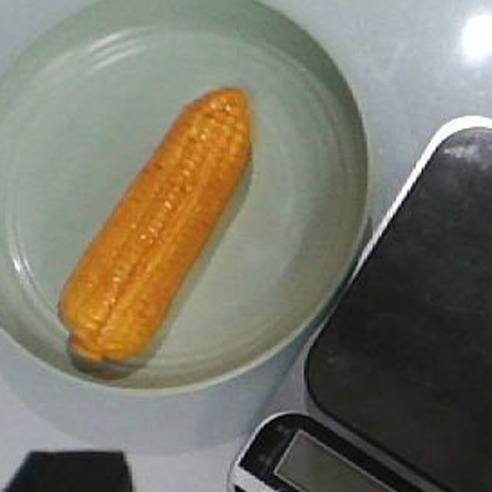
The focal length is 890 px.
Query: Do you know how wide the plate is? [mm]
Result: 194
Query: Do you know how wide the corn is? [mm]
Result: 41
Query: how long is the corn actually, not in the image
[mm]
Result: 136
